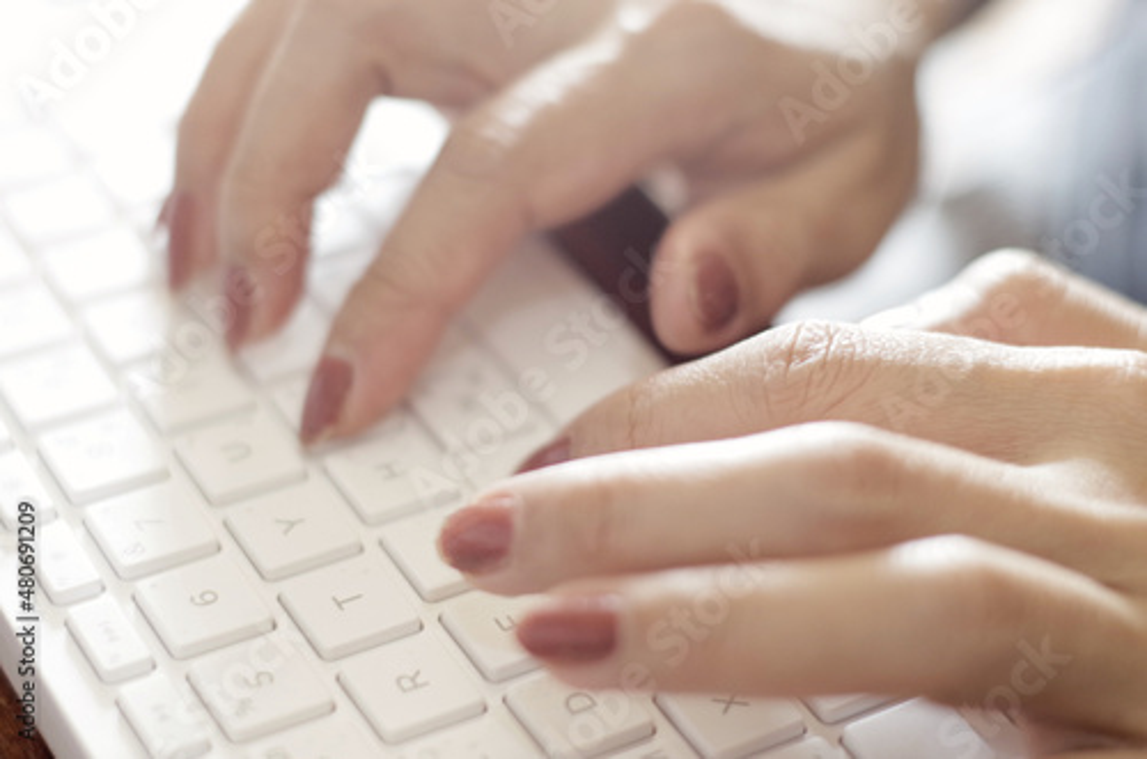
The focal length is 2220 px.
Q: How far away from the viewer does the white keycap at pixel x=409, y=689 sit (centimeters)? No need to be exact. Spell it out.
A: Twenty-six centimetres.
